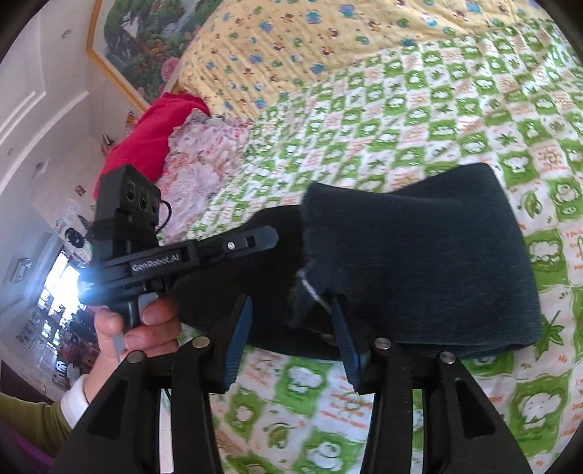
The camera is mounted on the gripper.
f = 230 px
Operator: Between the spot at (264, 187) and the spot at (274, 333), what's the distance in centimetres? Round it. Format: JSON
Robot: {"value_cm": 28}
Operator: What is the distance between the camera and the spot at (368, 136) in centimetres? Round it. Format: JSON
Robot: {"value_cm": 29}
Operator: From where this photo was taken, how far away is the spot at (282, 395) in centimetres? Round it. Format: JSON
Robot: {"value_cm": 14}
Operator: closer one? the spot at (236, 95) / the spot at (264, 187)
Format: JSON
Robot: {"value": "spot at (264, 187)"}
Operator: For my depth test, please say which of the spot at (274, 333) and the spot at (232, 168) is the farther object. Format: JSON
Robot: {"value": "spot at (232, 168)"}
